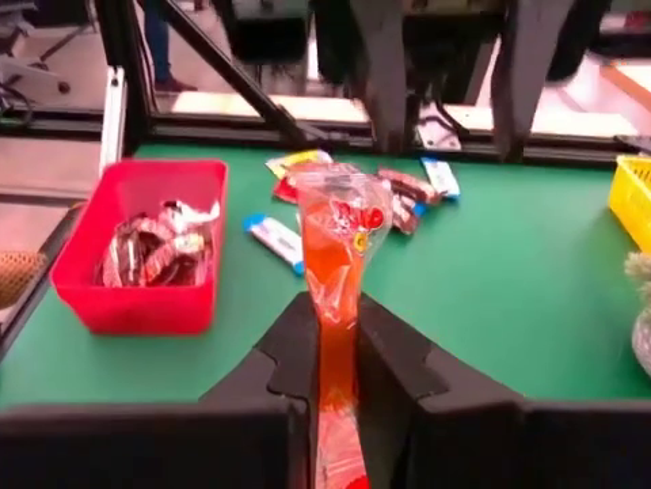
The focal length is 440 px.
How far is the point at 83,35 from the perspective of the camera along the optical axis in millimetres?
3226

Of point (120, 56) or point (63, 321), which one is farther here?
point (120, 56)

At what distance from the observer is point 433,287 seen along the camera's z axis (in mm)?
442

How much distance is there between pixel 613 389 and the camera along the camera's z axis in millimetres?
372

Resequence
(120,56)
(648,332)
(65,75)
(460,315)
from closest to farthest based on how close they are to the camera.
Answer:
(648,332)
(460,315)
(120,56)
(65,75)

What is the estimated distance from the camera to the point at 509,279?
46.0cm

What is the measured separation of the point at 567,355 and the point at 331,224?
380mm

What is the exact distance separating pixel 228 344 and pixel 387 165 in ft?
1.157

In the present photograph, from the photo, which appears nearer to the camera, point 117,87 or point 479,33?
point 479,33

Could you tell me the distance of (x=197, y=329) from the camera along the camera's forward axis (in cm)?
36.7

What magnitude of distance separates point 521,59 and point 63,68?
336.2 cm

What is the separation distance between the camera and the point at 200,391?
0.332 m

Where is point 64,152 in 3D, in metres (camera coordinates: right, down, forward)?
(-1.337, -0.470, 2.133)

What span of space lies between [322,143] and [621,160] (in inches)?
14.12

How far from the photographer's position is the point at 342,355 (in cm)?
9.0

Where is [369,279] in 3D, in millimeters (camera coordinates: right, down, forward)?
(42, 34, 443)

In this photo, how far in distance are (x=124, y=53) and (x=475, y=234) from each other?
47.9 centimetres

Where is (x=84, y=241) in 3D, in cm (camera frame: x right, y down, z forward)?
(-21.0, -0.3, 36.6)

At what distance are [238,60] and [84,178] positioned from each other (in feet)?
6.870

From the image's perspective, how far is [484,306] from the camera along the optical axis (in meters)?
0.429

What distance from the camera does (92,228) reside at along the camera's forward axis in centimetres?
38.2

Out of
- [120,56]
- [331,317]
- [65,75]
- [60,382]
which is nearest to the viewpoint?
[331,317]

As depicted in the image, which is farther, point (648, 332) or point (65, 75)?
point (65, 75)
